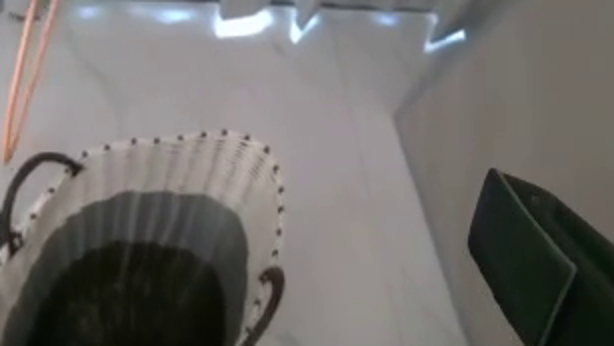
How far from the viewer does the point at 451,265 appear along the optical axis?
1.428 meters

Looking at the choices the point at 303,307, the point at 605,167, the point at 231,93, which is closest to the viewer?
the point at 605,167

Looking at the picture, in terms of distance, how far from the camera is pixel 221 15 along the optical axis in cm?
155.5

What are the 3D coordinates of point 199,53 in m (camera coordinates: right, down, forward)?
(-0.250, -0.275, 1.492)

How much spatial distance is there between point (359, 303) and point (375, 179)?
29.2cm

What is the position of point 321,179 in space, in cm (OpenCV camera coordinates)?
(2.5, 1.4, 143.8)

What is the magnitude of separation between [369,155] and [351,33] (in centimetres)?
34.0

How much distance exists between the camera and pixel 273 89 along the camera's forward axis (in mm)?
1510

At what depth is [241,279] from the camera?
39.19 inches

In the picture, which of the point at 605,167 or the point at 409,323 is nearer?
the point at 605,167

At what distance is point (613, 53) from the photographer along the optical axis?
1129mm

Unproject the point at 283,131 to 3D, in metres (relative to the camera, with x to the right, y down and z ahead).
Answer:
(-0.058, -0.092, 1.466)

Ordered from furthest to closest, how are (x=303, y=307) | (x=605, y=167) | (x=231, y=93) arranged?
1. (x=231, y=93)
2. (x=303, y=307)
3. (x=605, y=167)

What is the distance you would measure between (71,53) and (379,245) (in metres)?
0.788

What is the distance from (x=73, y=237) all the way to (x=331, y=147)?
686mm

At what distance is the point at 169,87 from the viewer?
1425 millimetres

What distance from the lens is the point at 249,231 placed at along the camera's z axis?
3.193 feet

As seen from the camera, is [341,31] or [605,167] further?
[341,31]

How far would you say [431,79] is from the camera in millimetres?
1507

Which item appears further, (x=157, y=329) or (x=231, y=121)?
(x=231, y=121)

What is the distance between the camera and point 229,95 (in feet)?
4.807

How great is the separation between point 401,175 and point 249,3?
53.5cm

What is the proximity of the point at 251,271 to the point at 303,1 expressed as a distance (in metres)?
0.850
